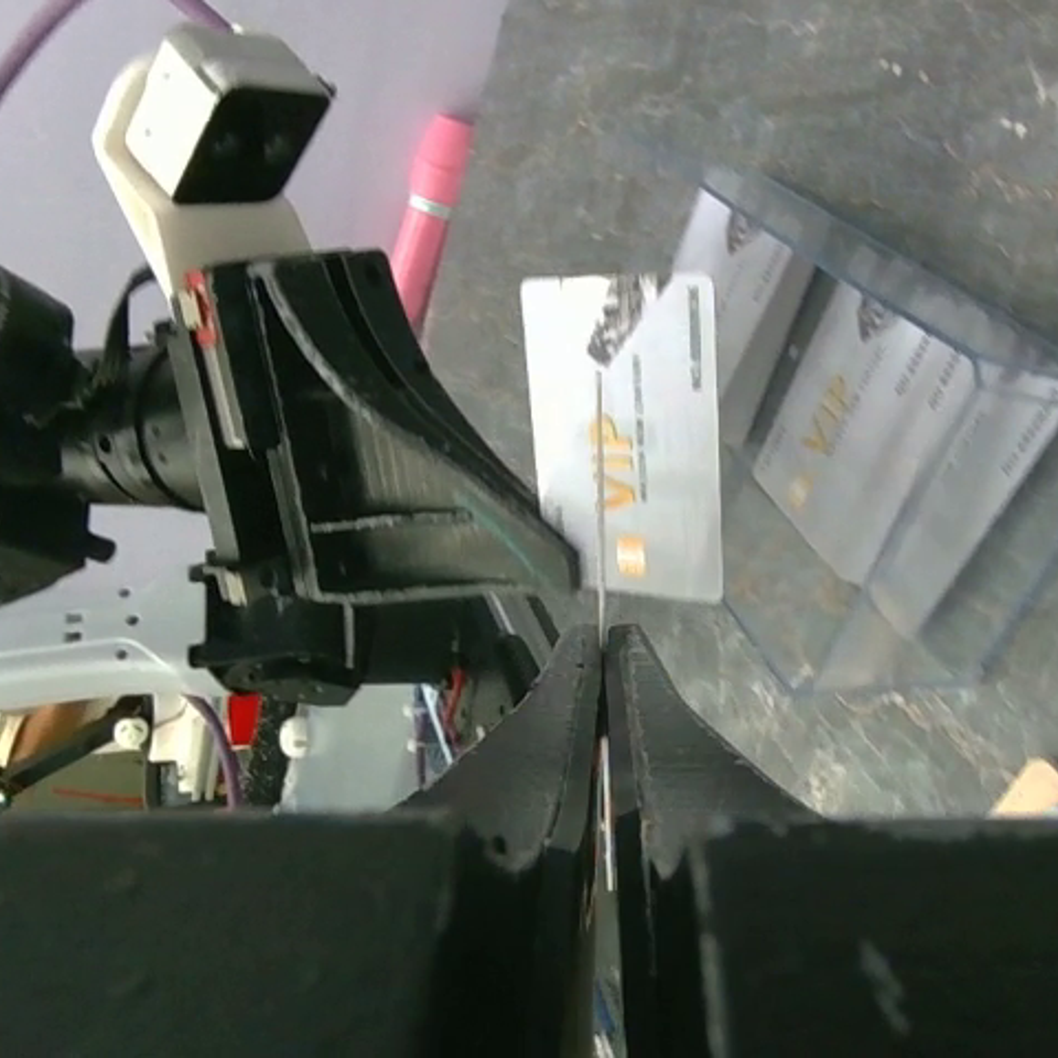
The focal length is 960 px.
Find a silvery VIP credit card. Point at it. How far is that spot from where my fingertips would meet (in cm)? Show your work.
Where the fingertips would meet: at (607, 642), depth ~ 14.9 cm
Silvery VIP credit card: at (616, 329), depth ~ 24.3 cm
Forward = object depth - fingertip depth = 24.3 - 14.9 = 9.4 cm
Right of the fingertips ~ 0.1 cm
Down from the fingertips ~ -6.9 cm
Straight-line distance = sqrt(forward**2 + right**2 + down**2) = sqrt(9.4**2 + 0.1**2 + (-6.9)**2) = 11.7 cm
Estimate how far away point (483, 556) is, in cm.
27.3
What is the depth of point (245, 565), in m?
0.276
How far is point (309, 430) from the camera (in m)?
0.275
